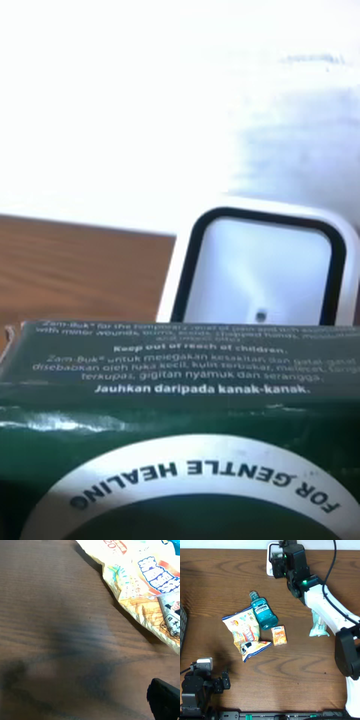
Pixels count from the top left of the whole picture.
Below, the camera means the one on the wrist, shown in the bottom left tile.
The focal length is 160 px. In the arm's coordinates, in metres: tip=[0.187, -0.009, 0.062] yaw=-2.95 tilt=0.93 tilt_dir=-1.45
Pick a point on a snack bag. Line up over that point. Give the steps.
Snack bag: pixel (157, 585)
Where the gripper would land: (60, 697)
Error right in the picture ≈ 0.113 m
Error up in the picture ≈ 0.125 m
Picture right, in the arm's axes = (cos(yaw), sin(yaw)) = (cos(-2.95), sin(-2.95)) = (-0.982, -0.190)
Picture up, in the arm's axes = (-sin(yaw), cos(yaw)) = (0.190, -0.982)
Move = error right * picture right + error up * picture up = 0.113 * (-0.982, -0.190) + 0.125 * (0.190, -0.982) = (-0.087, -0.144) m
New position = tip + move = (0.187, -0.009) + (-0.087, -0.144) = (0.100, -0.153) m
Distance to move = sqrt((-0.087)^2 + (-0.144)^2) = 0.168 m
Lined up before the move (within 0.02 m)? 0.168 >= 0.02, so no
